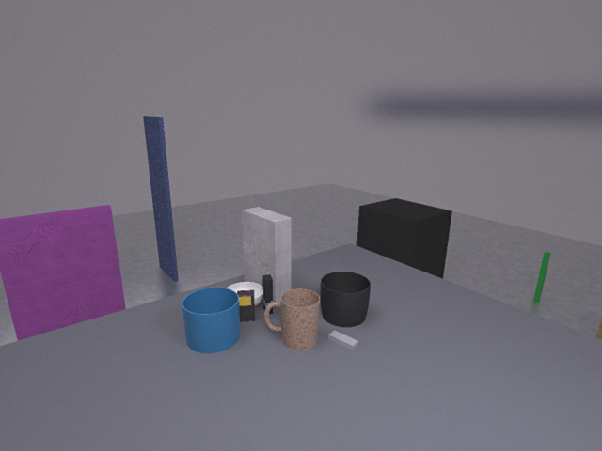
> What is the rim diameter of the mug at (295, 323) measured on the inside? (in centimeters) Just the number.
7.7
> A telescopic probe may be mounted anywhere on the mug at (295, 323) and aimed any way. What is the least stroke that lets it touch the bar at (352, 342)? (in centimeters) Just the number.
2.4
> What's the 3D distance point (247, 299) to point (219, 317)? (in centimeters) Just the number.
12.1
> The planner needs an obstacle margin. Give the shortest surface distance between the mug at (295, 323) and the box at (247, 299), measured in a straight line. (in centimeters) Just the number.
7.0
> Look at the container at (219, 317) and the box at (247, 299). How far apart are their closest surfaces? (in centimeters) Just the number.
1.6
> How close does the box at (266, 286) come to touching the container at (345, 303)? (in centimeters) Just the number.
11.1
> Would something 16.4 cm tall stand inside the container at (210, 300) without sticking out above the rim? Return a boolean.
False
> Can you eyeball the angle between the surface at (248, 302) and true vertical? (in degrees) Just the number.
0
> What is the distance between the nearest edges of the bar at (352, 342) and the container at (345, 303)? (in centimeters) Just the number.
2.9
